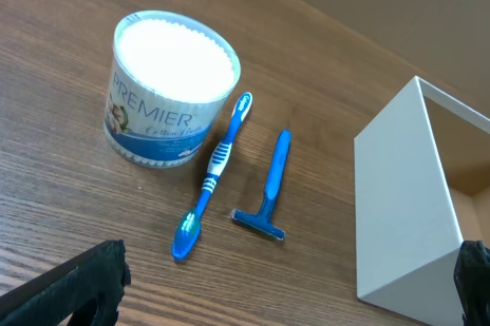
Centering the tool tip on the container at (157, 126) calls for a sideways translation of 8.6 cm left.
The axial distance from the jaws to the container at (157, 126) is 12.7 cm.
